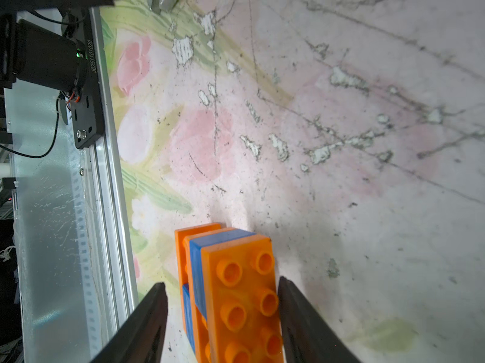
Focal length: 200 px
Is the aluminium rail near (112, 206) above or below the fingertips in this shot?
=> In the shot, the aluminium rail near (112, 206) is above the fingertips.
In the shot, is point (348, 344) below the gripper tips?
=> Yes.
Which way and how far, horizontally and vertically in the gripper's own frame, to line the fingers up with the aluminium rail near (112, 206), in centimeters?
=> The gripper should go 13.5 centimeters left and 5.5 centimeters down.
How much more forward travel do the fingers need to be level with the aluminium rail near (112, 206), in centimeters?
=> Approximately 14.8 centimeters.
